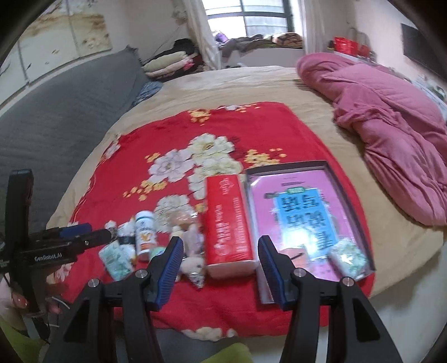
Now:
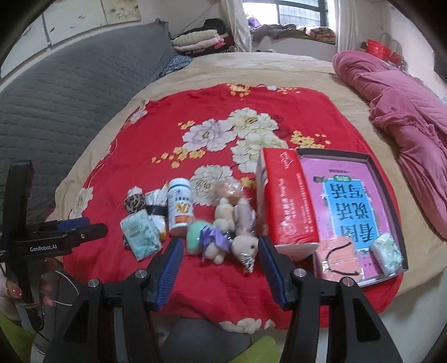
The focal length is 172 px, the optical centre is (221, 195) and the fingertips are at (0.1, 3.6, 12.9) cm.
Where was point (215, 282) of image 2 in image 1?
[174, 296]
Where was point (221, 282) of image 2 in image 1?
[179, 296]
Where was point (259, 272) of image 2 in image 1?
[211, 287]
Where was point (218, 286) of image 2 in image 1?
[177, 299]
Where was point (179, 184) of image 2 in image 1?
[143, 216]
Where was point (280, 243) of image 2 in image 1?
[213, 263]
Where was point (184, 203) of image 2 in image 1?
[147, 233]
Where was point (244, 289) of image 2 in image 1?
[198, 301]
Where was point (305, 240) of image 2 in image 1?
[237, 259]
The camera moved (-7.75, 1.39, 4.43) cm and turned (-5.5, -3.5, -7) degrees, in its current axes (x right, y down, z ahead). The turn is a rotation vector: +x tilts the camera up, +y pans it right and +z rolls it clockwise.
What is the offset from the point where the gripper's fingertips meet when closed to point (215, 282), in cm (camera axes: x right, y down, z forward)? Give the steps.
In image 1: (174, 296)
Lens distortion: too large to triangulate
Depth ≈ 23.7 cm
Right of the camera ≈ -1.0 cm
Down from the camera ≈ 13.3 cm
From the fingertips = (right, down, depth) − fingertips = (-1.0, 13.3, 23.7) − (0.1, 3.6, 12.9) = (-1.1, 9.7, 10.8) cm
Would closing now pinch that exact spot? no
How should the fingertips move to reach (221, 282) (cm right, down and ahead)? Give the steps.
In image 1: (179, 296)
Lens distortion: too large to triangulate
Depth ≈ 23.7 cm
Right of the camera ≈ 0.0 cm
Down from the camera ≈ 13.2 cm
From the fingertips = (right, down, depth) − fingertips = (0.0, 13.2, 23.7) − (0.1, 3.6, 12.9) = (-0.1, 9.6, 10.8) cm
Would closing now pinch that exact spot? no
